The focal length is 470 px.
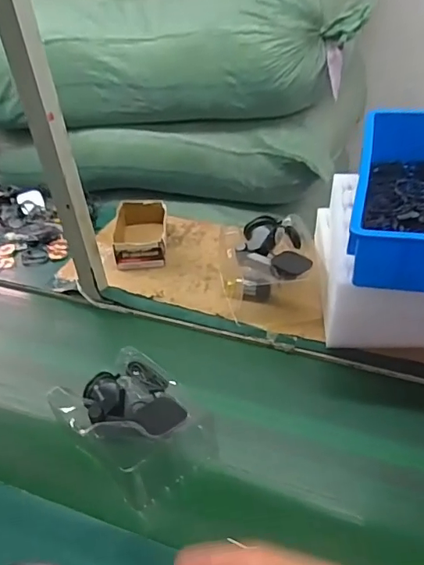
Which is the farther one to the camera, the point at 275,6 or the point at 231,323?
the point at 275,6

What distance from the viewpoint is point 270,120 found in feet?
5.832

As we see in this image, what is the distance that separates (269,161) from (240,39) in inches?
12.99

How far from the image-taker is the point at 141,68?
5.837ft

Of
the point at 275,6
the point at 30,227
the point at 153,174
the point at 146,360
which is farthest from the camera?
the point at 153,174

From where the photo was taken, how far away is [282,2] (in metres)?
1.543

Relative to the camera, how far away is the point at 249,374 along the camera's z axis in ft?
2.676

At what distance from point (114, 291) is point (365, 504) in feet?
2.039

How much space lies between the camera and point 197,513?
1.873 ft

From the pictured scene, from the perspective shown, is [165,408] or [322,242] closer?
[165,408]

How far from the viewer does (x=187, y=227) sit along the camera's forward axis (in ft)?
3.791

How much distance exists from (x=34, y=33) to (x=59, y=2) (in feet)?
3.463

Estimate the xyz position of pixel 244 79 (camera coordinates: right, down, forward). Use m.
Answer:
(0.096, -0.548, 1.679)

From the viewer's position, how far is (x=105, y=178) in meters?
2.034

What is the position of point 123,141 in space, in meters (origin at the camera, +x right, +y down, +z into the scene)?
(-0.319, -0.450, 1.959)

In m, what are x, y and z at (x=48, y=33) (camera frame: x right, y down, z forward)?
(-0.490, -0.678, 1.723)

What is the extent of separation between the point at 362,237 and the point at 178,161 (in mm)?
1369

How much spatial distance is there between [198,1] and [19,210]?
0.804 metres

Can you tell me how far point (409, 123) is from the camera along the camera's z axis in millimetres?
981

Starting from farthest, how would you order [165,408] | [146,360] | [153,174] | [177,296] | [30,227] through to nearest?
[153,174], [30,227], [177,296], [146,360], [165,408]

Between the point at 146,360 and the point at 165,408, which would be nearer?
the point at 165,408

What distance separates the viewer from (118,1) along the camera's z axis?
1693 millimetres

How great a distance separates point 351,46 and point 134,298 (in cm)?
123.3
